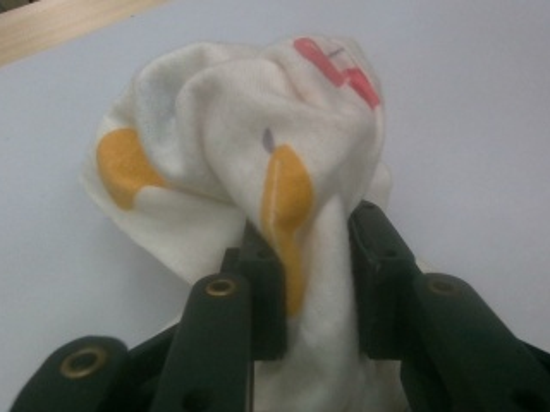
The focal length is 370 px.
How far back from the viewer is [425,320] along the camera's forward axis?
0.206ft

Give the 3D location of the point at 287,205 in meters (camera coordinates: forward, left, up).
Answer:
(0.080, -0.003, 0.000)

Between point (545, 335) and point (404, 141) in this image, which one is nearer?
point (545, 335)

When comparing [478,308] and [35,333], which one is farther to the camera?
[35,333]

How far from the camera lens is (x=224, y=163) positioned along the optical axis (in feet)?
0.279

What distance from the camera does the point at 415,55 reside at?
229 mm

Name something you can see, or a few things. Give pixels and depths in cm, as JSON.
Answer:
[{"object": "cloth", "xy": [239, 129], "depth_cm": 8.4}]

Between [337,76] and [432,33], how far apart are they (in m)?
0.192

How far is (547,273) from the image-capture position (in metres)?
0.154

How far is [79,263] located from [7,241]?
0.117 ft

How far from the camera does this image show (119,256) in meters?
0.157

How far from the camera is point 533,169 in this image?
7.21 inches

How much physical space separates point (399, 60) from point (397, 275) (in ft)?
0.619

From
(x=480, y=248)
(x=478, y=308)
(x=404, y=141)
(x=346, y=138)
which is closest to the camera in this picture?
(x=478, y=308)

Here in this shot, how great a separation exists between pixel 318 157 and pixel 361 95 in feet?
0.076

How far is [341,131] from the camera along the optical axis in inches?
3.32

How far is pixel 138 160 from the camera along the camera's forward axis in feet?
0.322

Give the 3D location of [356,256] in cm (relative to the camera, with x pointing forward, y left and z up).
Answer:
(8.5, -1.9, -1.1)
